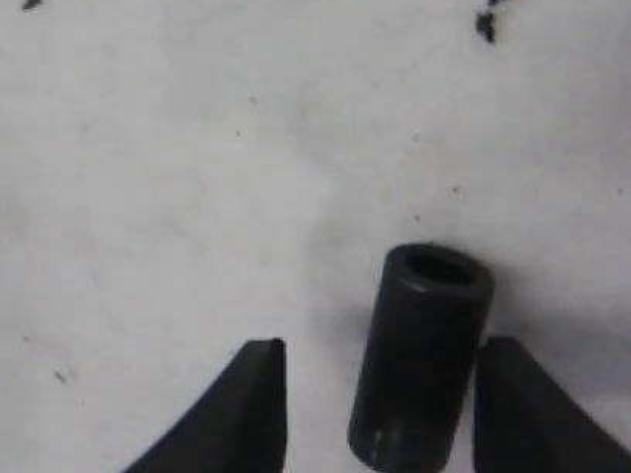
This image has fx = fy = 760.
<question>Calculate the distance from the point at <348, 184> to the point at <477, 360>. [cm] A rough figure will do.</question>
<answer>approx 4 cm</answer>
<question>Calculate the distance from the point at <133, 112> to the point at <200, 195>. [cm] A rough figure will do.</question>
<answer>approx 2 cm</answer>
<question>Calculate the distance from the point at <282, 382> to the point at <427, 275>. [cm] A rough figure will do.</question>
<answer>approx 3 cm</answer>
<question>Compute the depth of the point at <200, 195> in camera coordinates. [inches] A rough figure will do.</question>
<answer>I'd estimate 5 in.</answer>
